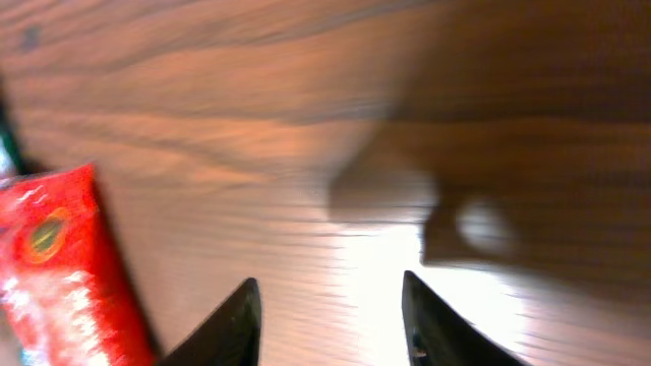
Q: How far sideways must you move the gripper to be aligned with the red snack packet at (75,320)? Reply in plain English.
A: The lateral shift required before the jaws line up with the red snack packet at (75,320) is 0.141 m to the left.
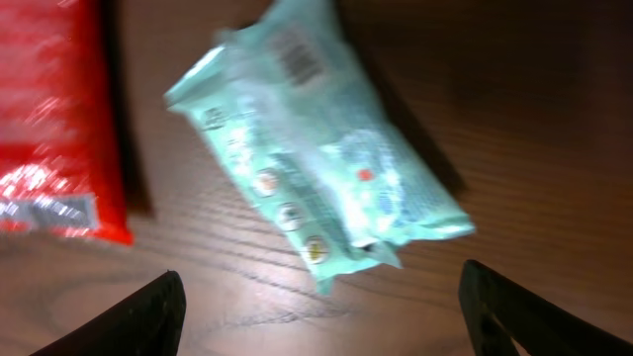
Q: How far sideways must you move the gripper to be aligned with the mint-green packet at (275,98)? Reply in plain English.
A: The lateral shift required before the jaws line up with the mint-green packet at (275,98) is 0.016 m to the left.
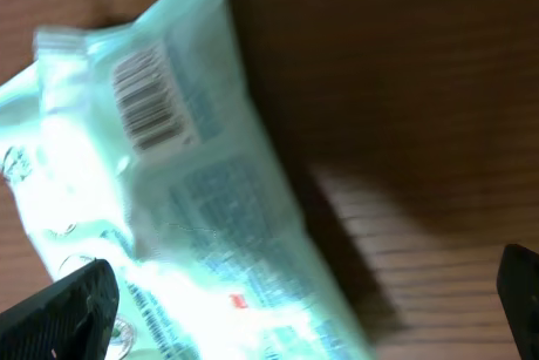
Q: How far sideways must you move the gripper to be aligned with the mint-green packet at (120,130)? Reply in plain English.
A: The lateral shift required before the jaws line up with the mint-green packet at (120,130) is 0.043 m to the left.
